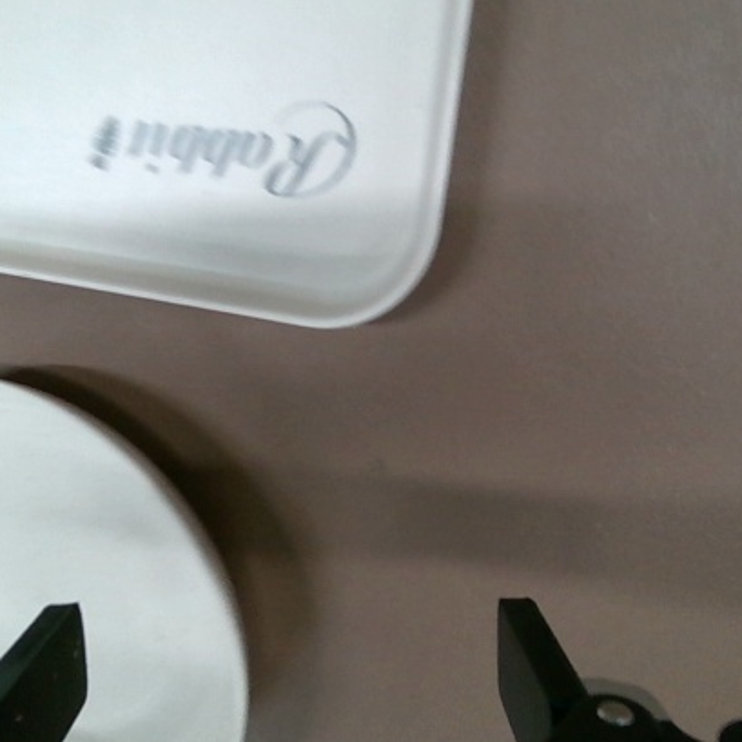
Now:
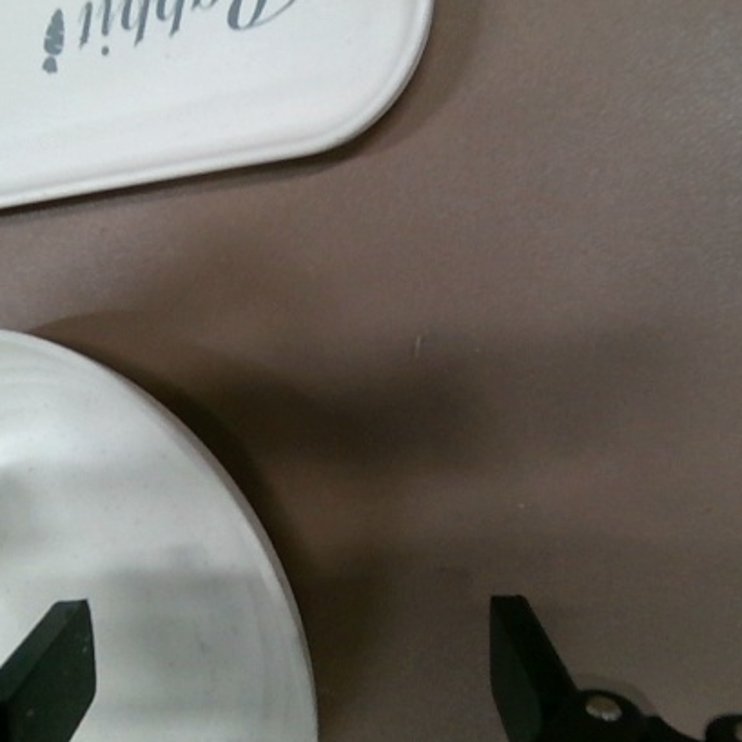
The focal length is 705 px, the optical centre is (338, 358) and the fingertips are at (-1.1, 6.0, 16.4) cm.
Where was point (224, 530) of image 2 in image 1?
[193, 564]
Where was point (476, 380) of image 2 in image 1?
[429, 501]
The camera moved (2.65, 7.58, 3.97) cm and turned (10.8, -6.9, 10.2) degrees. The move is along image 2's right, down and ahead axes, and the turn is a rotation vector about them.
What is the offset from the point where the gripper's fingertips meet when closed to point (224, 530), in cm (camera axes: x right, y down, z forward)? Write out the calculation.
Same point in image 1: (193, 564)
Lens distortion: small
Corrected for the turn = (193, 564) rotated by (-10.8, 6.9, -10.2) degrees = (325, 731)
Disparity in y = 731 − 530 = 201 px
Pixels from centre = 731 − 358 = 373 px
Depth = (focal length × move down − pixels from centre × move ahead) ÷ disparity = (705 × 7.58 − 373 × 3.97) ÷ 201 = (5343.9 − 1480.81) ÷ 201 = 3863.09 ÷ 201 = 19.2 cm
Right of the camera = (x − centre x) × depth ÷ focal length = (224 − 338) × 19.2 ÷ 705 = -3.1 cm
Down from the camera = (y − centre y) × depth ÷ focal length = (530 − 358) × 19.2 ÷ 705 = 4.7 cm
From the fingertips = (right, down, depth) − fingertips = (-3.1, 4.7, 19.2) − (-1.1, 6.0, 16.4) = (-2.0, -1.3, 2.8) cm
Between the fingers? no
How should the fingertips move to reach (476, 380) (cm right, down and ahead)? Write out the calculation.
Same point in image 1: (429, 501)
Lens distortion: small
Corrected for the turn = (429, 501) rotated by (-10.8, 6.9, -10.2) degrees = (563, 623)
Disparity in y = 623 − 380 = 243 px
Pixels from centre = 623 − 358 = 265 px
Depth = (focal length × move down − pixels from centre × move ahead) ÷ disparity = (705 × 7.58 − 265 × 3.97) ÷ 243 = (5343.9 − 1052.05) ÷ 243 = 4291.85 ÷ 243 = 17.7 cm
Right of the camera = (x − centre x) × depth ÷ focal length = (476 − 338) × 17.7 ÷ 705 = 3.5 cm
Down from the camera = (y − centre y) × depth ÷ focal length = (380 − 358) × 17.7 ÷ 705 = 0.6 cm
From the fingertips = (right, down, depth) − fingertips = (3.5, 0.6, 17.7) − (-1.1, 6.0, 16.4) = (4.6, -5.4, 1.3) cm
Between the fingers? no
